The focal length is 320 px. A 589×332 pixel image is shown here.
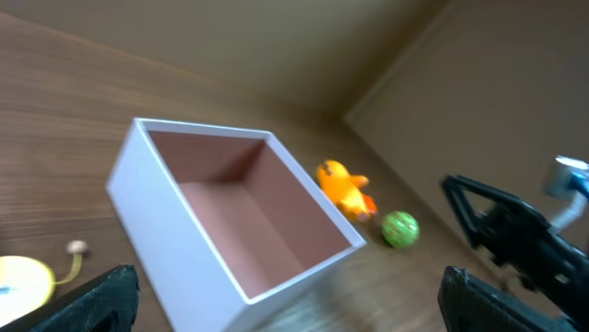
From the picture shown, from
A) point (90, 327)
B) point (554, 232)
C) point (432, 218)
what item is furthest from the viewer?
point (432, 218)

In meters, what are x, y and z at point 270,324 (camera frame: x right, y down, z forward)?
(-0.024, 0.157, 0.309)

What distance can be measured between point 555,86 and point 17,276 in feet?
3.557

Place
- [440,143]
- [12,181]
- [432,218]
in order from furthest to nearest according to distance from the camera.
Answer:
[440,143], [432,218], [12,181]

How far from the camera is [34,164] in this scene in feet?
0.957

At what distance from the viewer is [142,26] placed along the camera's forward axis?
0.563 m

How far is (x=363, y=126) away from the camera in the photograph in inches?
43.93

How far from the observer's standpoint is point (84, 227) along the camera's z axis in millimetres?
274

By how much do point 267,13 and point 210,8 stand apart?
130mm

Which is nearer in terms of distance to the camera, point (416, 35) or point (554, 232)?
point (554, 232)

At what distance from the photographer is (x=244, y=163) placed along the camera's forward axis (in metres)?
0.440

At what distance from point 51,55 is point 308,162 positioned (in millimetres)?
461

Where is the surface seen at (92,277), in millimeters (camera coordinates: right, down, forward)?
(-162, 89, 246)

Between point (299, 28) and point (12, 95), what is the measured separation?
587mm

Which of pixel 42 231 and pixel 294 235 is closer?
pixel 42 231

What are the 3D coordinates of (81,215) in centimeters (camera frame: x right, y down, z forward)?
(-19.4, 4.5, 28.1)

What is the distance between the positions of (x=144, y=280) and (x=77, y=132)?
200mm

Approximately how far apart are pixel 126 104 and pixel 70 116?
90 mm

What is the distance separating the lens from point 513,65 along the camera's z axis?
2.840 ft

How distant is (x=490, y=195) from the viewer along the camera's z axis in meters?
0.321

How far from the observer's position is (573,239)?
766 mm

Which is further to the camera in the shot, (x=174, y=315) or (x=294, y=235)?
(x=294, y=235)

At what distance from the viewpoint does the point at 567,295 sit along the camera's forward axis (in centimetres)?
30.5
